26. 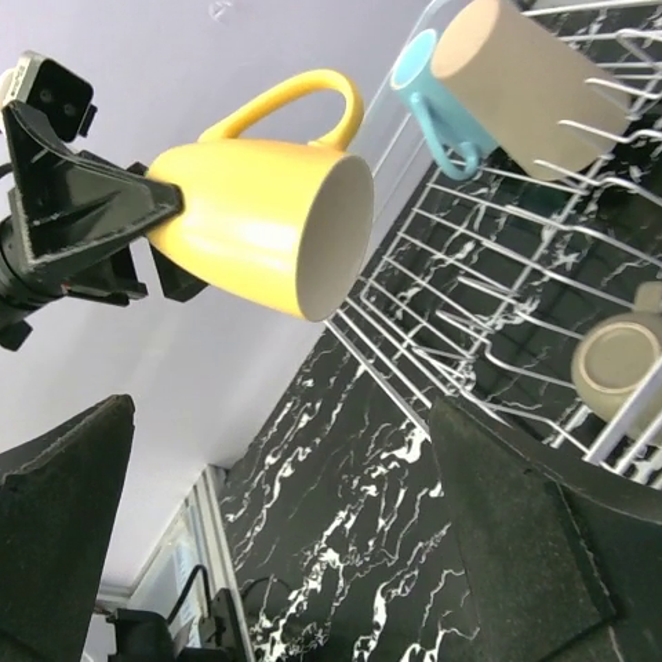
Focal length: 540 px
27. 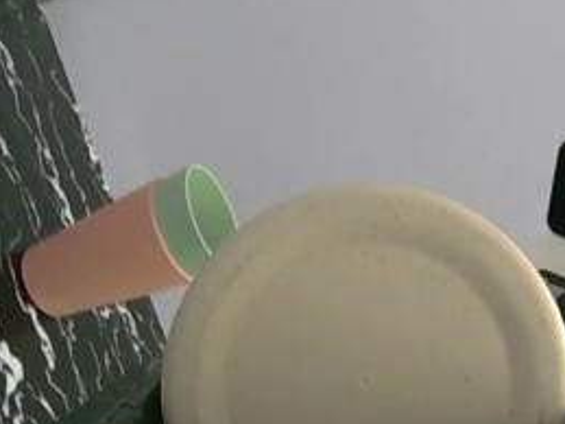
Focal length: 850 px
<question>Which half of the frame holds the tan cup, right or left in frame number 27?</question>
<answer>left</answer>
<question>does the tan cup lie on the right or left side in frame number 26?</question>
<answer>right</answer>
